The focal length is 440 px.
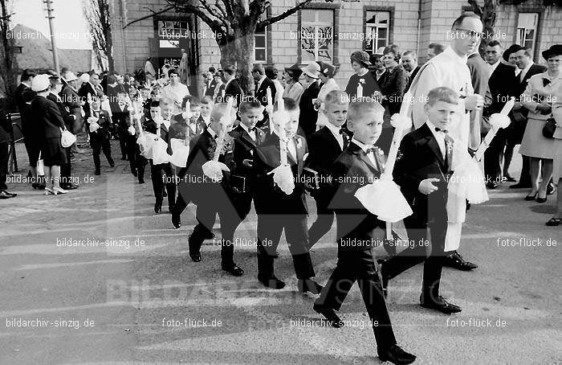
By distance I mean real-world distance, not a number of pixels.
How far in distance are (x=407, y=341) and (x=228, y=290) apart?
5.48 feet

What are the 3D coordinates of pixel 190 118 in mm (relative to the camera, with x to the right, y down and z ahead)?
(-1197, -846, 5789)

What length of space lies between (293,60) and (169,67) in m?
5.09

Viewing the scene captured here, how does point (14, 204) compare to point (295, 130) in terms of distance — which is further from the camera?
point (14, 204)

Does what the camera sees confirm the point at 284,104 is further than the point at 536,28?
No

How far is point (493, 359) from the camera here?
2.95 metres

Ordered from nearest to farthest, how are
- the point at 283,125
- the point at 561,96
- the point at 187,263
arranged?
the point at 283,125 < the point at 187,263 < the point at 561,96

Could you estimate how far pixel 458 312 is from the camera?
11.7 ft

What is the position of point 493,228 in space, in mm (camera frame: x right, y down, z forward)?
(2698, 586, 5547)

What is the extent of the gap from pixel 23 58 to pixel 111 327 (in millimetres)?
67330

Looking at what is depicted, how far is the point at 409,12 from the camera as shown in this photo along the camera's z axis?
720 inches

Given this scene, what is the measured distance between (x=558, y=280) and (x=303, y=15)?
15807mm

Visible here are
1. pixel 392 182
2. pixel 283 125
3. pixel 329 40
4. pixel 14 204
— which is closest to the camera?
pixel 392 182

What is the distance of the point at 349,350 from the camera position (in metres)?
3.11

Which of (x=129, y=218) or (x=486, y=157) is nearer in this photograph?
(x=129, y=218)

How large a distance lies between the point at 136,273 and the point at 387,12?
56.2 ft

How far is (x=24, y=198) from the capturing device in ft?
25.0

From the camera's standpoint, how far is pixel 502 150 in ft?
25.3

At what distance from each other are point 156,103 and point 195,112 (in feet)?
3.37

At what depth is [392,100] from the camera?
21.8 feet

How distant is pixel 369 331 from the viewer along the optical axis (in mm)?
3355

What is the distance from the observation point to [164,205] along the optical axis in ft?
22.8

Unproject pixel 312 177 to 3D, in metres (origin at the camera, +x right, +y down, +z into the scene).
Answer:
(0.26, -0.04, 3.64)
